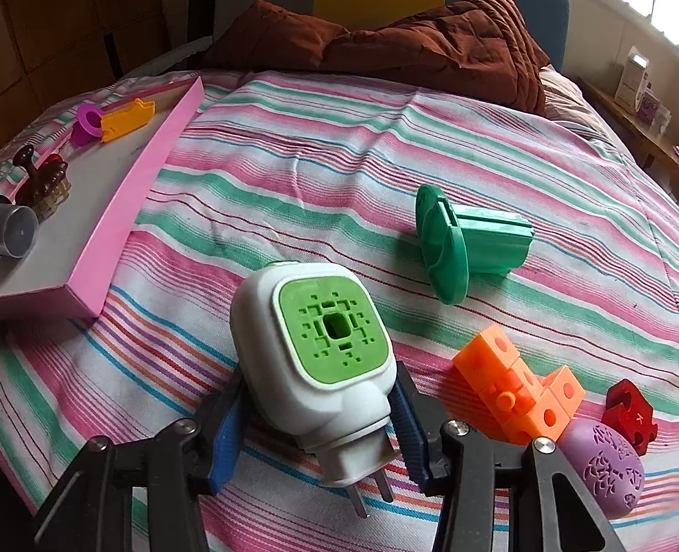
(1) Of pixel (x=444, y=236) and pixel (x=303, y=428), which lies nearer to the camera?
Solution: pixel (x=303, y=428)
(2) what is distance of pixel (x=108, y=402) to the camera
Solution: approx. 4.0 in
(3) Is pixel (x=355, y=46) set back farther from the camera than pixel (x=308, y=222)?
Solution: yep
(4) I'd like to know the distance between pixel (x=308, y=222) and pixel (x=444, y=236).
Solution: approx. 3.1 in
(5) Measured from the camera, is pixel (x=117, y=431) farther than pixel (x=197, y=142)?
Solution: nope
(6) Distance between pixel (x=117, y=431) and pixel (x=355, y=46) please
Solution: approx. 16.9 in
